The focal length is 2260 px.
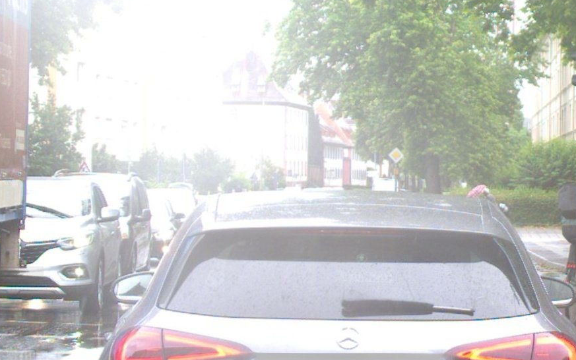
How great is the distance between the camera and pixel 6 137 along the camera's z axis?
1664 cm

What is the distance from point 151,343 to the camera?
7058mm

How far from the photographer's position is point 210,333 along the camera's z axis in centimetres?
697

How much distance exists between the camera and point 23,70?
17.7m

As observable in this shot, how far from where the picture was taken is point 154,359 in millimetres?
7069

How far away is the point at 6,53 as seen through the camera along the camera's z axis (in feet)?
54.8
